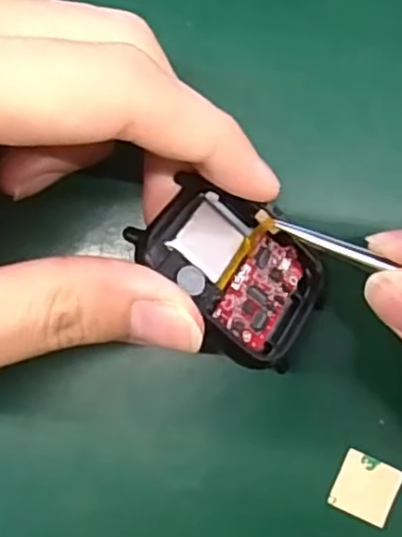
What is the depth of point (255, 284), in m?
0.152
